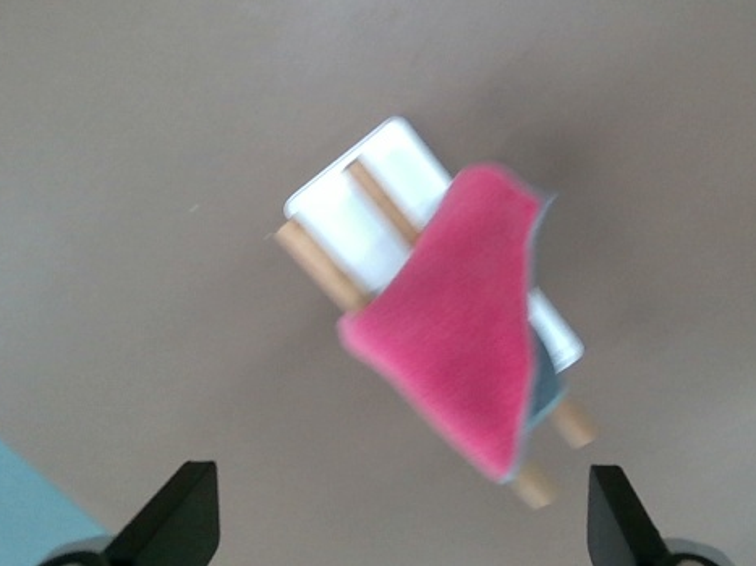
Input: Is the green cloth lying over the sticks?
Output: The cloth lying over the sticks is pink, not green.
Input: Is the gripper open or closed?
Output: Open
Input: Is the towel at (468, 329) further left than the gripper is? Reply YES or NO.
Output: NO
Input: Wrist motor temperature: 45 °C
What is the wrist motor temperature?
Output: The wrist motor temperature is 45 °C.
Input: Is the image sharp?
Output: No, it's blurry
